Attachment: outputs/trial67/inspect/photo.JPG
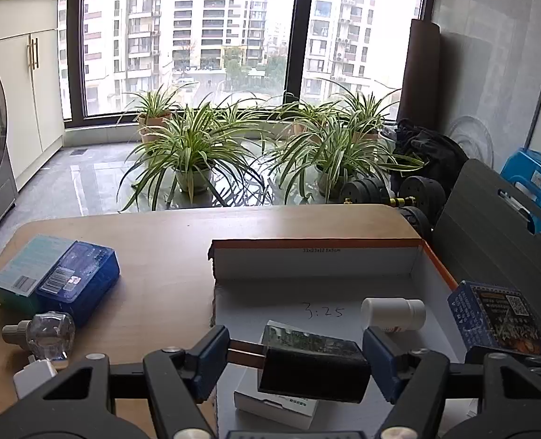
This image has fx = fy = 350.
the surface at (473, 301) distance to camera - 6 inches.
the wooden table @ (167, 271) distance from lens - 14 inches.
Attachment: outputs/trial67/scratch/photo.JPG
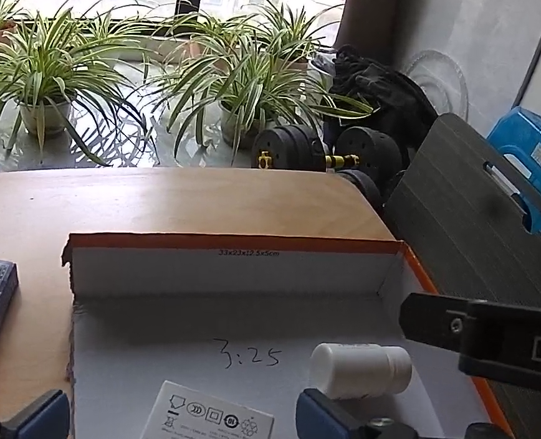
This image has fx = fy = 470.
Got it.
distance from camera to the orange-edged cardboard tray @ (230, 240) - 11 inches.
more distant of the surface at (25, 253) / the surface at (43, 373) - The surface at (25, 253).
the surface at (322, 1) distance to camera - 70 inches.
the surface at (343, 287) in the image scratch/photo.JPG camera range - 13 inches.
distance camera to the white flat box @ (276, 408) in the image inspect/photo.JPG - 8 inches.
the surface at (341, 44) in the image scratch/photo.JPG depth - 63 inches.
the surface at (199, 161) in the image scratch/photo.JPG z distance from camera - 46 inches.
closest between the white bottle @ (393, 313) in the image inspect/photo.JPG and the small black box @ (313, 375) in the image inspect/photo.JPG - The small black box.
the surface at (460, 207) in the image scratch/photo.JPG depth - 31 inches.
